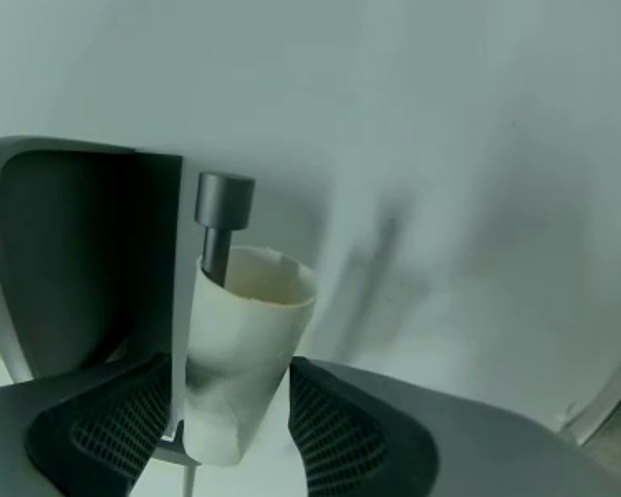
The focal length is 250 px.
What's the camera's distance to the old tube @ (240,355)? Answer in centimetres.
Approx. 6.8 centimetres.
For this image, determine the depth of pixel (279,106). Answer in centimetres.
Approx. 11.9 centimetres.
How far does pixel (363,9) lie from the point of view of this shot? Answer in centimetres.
Approx. 10.6 centimetres.
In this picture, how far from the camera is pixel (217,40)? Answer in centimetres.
Approx. 10.0 centimetres.
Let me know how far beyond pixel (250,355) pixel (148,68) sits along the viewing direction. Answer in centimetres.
Approx. 2.9 centimetres.
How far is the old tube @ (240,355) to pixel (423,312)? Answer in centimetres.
Approx. 14.9 centimetres.
